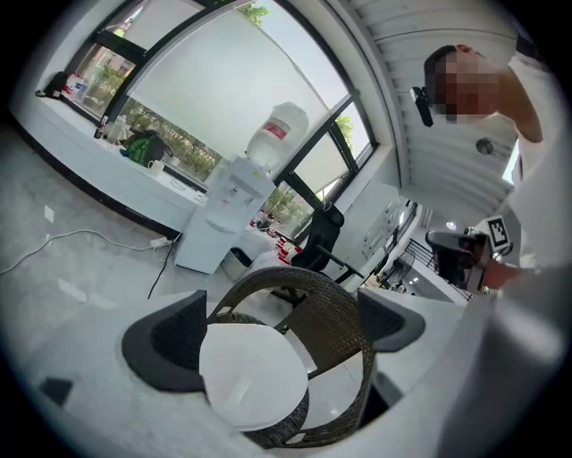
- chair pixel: (x=332, y=326)
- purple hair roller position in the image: No purple hair roller in view.
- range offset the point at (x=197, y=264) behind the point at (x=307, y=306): 14.0 in.
